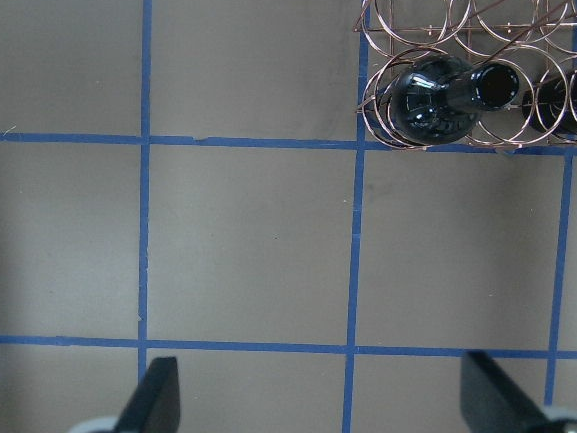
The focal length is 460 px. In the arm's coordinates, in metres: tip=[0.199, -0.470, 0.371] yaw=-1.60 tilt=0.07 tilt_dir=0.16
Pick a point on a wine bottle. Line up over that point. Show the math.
Wine bottle: pixel (441, 95)
Where the gripper would land: (298, 235)
Gap right in the image: about 0.102 m
Gap up in the image: about 0.124 m
Image right, in the arm's axes = (cos(yaw), sin(yaw)) = (cos(-1.60), sin(-1.60)) = (-0.029, -1.000)
Image up, in the arm's axes = (-sin(yaw), cos(yaw)) = (1.000, -0.029)
Move = gap right * image right + gap up * image up = 0.102 * (-0.029, -1.000) + 0.124 * (1.000, -0.029) = (0.121, -0.106) m
New position = tip + move = (0.199, -0.470) + (0.121, -0.106) = (0.320, -0.576) m
Distance to move = sqrt(0.121^2 + (-0.106)^2) = 0.161 m
Lined up to begin with (within 0.02 m)? 0.161 >= 0.02, so no
